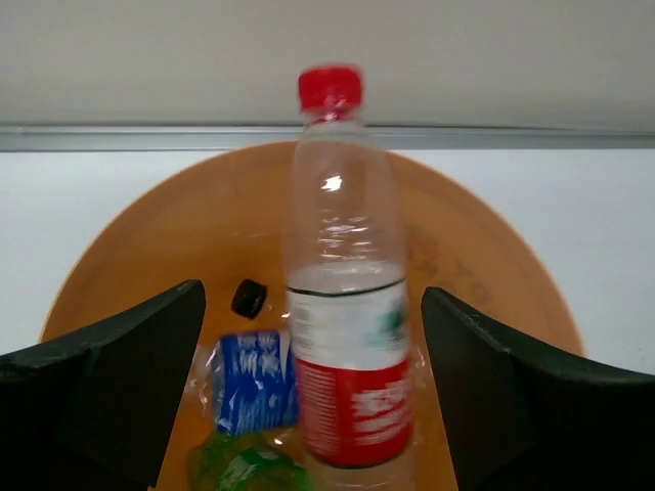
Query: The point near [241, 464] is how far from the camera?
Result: Roughly 24.7 centimeters.
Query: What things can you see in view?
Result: Bottle, round orange container, small black object, blue-labelled item, green item, gripper fingers.
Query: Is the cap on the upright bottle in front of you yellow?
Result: No, it's red.
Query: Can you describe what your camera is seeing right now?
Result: A clear plastic bottle with a red cap and a red and white label stands between two dark gripper fingers, over a round orange container holding a small black object and some blue and green items.
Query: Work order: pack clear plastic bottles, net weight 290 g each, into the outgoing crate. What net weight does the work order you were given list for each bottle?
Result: The work order lists 290 g for each bottle.
